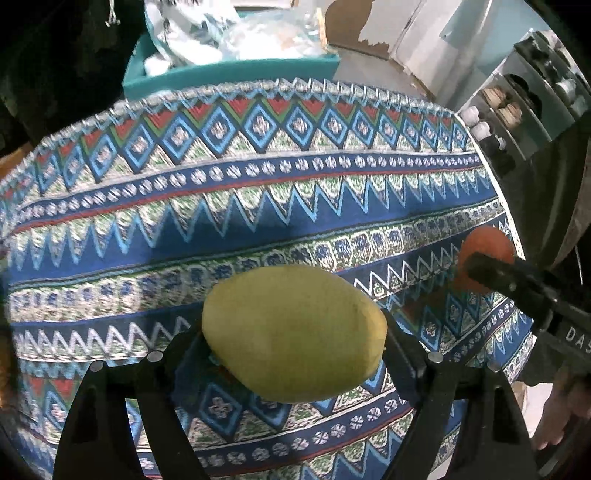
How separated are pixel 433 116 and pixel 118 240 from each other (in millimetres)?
384

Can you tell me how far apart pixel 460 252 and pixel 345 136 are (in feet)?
0.492

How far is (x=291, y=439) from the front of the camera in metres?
0.113

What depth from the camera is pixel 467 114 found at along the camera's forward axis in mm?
645

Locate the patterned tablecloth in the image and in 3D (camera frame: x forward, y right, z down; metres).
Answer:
[259, 192], at (0.168, -0.027, -0.043)

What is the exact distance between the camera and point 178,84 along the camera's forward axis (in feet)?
0.750

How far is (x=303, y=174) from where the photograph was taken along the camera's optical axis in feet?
0.595

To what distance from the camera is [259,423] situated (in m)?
0.116

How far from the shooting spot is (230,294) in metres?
0.091

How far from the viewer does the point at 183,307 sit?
0.431 ft

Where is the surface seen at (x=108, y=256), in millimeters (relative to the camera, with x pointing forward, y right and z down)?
(122, -133, 5)

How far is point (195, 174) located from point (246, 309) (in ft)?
0.404

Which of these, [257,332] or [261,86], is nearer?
[257,332]

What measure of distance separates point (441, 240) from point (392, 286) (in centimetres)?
8.4

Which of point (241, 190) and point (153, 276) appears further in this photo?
point (241, 190)

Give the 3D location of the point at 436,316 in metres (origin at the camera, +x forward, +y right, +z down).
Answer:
(0.169, 0.128, 0.061)

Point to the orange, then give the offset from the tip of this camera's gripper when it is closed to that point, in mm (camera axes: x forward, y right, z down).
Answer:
(484,244), offset (-21, 125, -38)

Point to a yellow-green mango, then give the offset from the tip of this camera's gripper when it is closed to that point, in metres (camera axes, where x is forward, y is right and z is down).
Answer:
(294, 332), offset (-0.051, 0.000, -0.004)

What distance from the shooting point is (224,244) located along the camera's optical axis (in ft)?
0.497

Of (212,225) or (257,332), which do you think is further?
(212,225)
